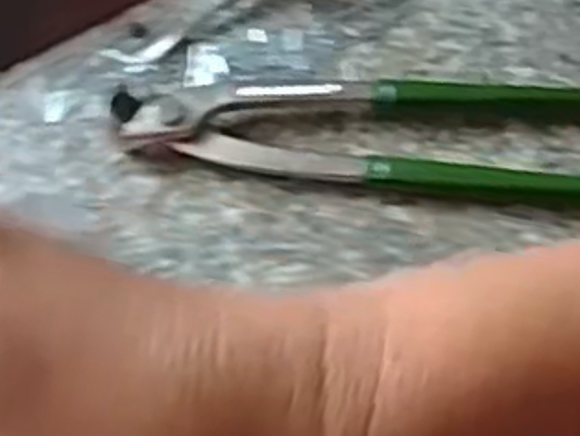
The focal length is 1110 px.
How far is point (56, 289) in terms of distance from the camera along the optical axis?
18.0 cm

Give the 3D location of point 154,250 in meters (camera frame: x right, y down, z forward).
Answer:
(-0.051, 0.012, 0.427)

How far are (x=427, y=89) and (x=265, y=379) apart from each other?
0.27 meters

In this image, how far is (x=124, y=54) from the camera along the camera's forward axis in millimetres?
465

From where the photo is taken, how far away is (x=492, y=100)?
0.43 metres

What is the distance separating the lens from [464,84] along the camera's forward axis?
0.44 meters

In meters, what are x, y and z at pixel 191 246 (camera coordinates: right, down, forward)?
(-0.037, 0.011, 0.427)

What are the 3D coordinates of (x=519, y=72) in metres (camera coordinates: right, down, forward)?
(0.093, -0.058, 0.440)

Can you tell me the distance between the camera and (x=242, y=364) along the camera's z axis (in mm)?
180

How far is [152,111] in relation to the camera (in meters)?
0.43

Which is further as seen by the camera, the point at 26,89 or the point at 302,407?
the point at 26,89

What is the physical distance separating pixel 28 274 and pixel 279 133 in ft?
0.88

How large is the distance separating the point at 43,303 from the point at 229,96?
0.888 ft

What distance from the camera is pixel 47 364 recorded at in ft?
0.56

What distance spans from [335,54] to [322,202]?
2.55 inches

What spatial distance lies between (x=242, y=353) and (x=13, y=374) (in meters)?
0.04

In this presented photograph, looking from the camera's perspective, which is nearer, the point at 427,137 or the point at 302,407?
the point at 302,407

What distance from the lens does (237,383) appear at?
0.18m

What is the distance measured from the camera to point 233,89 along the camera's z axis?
442 millimetres

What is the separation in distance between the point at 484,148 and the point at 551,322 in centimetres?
25.2

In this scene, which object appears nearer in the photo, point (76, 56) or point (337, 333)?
point (337, 333)
